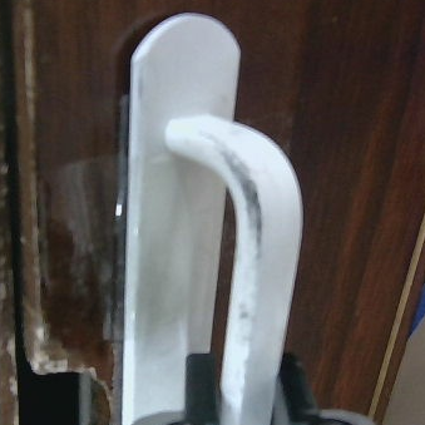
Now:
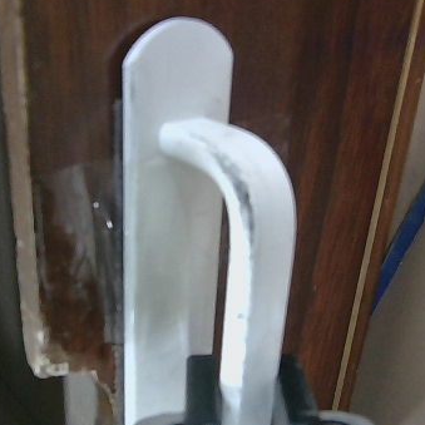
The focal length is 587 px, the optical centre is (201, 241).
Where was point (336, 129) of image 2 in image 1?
[392, 146]
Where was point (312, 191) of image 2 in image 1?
[364, 212]
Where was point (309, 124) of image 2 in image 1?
[366, 142]
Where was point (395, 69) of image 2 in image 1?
out of view
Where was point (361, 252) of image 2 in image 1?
[405, 275]
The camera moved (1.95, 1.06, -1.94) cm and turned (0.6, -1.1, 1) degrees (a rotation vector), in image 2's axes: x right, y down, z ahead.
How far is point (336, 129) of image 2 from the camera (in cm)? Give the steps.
Match in image 1: (392, 146)
Lens distortion: small
With the camera's turn undone = (392, 146) rotated by (-0.6, 1.1, -1) degrees = (403, 148)
Disparity in x = 403 - 336 = 67 px
Pixels from centre = 403 - 201 = 202 px
Depth = (focal length · move right - pixels from centre · move ahead) / disparity = (587 · 1.95 - 202 · (-1.94)) / 67 = (1144.65 - (-391.88)) / 67 = 1536.53 / 67 = 22.9 cm
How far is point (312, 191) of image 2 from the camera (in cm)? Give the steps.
Match in image 1: (364, 212)
Lens distortion: small
With the camera's turn undone = (364, 212) rotated by (-0.6, 1.1, -1) degrees = (376, 215)
Disparity in x = 376 - 312 = 64 px
Pixels from centre = 376 - 201 = 175 px
Depth = (focal length · move right - pixels from centre · move ahead) / disparity = (587 · 1.95 - 175 · (-1.94)) / 64 = (1144.65 - (-339.5)) / 64 = 1484.15 / 64 = 23.2 cm
